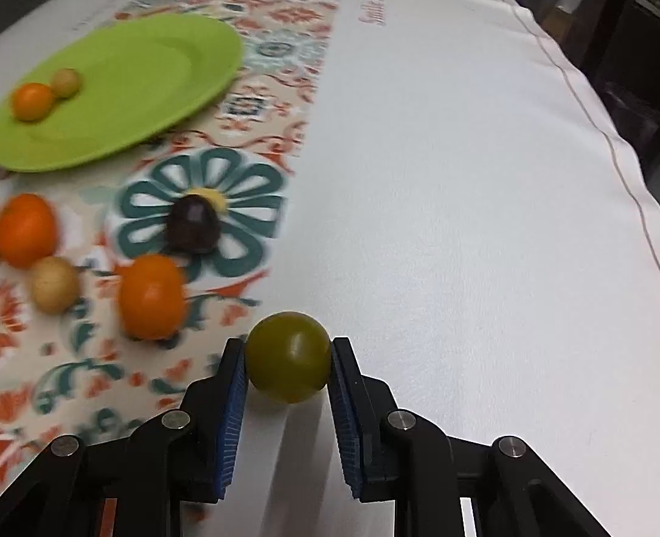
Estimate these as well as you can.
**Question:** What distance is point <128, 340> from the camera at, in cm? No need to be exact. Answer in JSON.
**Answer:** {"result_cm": 14}

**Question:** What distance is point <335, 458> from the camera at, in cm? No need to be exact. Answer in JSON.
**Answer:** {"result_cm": 13}

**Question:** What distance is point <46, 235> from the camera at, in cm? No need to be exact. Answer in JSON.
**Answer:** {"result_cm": 14}

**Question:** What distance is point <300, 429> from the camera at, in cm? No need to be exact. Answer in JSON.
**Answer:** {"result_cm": 13}

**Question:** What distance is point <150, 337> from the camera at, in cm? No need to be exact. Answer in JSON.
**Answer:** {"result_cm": 13}

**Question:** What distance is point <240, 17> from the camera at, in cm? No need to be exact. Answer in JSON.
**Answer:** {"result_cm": 32}

